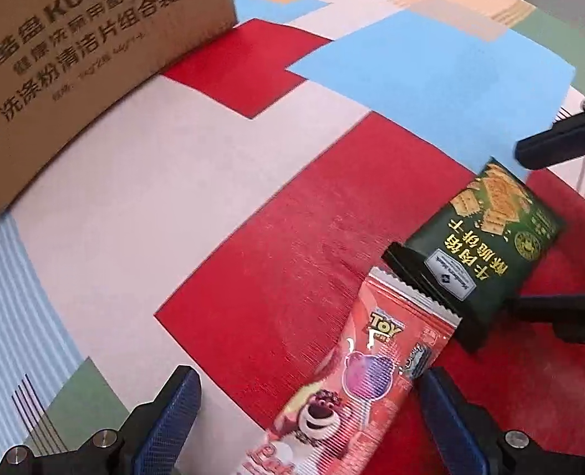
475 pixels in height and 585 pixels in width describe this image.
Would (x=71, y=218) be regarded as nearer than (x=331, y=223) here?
No

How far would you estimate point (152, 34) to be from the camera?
19.0 cm

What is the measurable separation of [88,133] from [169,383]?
0.619ft

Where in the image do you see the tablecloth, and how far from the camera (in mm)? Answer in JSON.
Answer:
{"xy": [258, 215], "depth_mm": 152}

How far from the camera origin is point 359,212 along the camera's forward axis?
0.148 meters

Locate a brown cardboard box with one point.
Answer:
(52, 49)

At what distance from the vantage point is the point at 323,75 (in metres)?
0.197

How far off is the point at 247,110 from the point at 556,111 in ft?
0.689

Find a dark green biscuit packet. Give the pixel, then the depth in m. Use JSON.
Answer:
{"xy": [485, 243], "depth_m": 0.121}

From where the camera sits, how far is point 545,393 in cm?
10.0

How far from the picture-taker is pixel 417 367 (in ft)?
0.347

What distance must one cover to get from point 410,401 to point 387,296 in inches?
1.58

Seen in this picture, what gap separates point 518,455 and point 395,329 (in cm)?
6.3

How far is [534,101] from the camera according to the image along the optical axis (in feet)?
0.592

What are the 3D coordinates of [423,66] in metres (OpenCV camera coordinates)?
(0.085, -0.118, 0.198)

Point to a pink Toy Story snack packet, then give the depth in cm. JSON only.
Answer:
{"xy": [330, 420], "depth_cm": 9.6}

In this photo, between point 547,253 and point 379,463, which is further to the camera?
point 547,253

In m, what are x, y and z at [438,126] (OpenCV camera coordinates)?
(0.079, -0.064, 0.170)

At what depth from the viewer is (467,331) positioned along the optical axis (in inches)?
4.46

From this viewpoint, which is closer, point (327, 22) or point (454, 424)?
point (454, 424)

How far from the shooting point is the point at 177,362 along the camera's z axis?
0.124 metres
